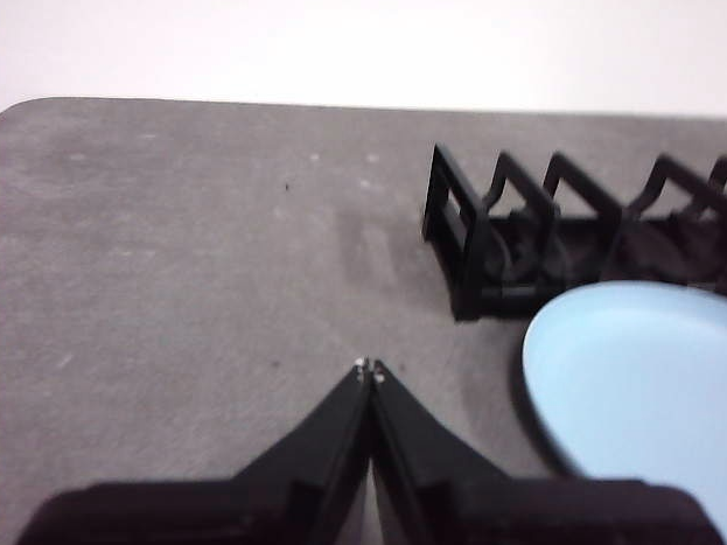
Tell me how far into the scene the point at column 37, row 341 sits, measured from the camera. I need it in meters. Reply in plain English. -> The point at column 37, row 341 lies at roughly 0.316 metres from the camera.
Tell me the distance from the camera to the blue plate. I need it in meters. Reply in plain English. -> The distance from the camera to the blue plate is 0.315 metres.
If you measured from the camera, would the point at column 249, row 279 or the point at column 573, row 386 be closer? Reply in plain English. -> From the camera's viewpoint, the closer of the point at column 249, row 279 and the point at column 573, row 386 is the point at column 573, row 386.
